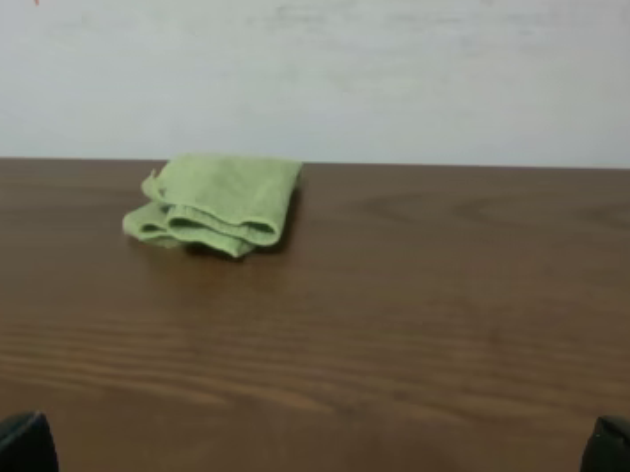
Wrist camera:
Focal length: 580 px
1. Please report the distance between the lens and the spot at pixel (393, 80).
60.8 centimeters.
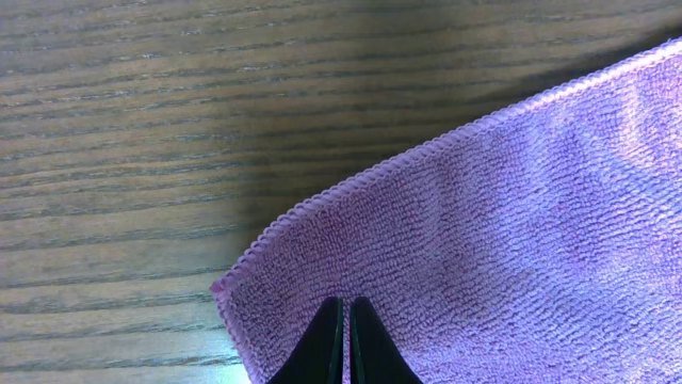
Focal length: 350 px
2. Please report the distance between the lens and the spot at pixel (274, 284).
10.7 centimeters.
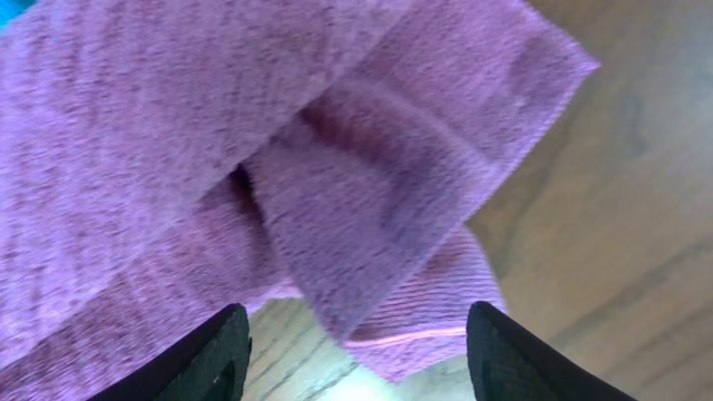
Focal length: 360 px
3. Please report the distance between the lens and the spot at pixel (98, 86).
9.2 centimeters.
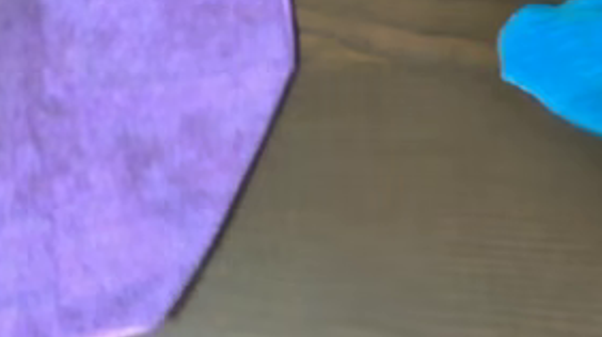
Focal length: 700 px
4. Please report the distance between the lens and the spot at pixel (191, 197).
39.4 centimeters.
